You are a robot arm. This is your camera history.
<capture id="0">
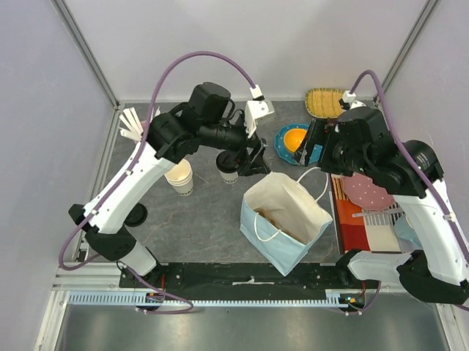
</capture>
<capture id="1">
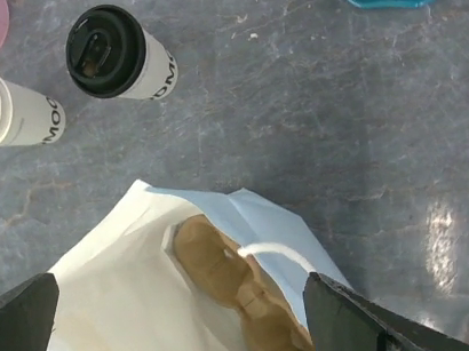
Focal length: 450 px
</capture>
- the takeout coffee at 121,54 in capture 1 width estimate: 4.6 in
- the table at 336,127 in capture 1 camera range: 18.2 in
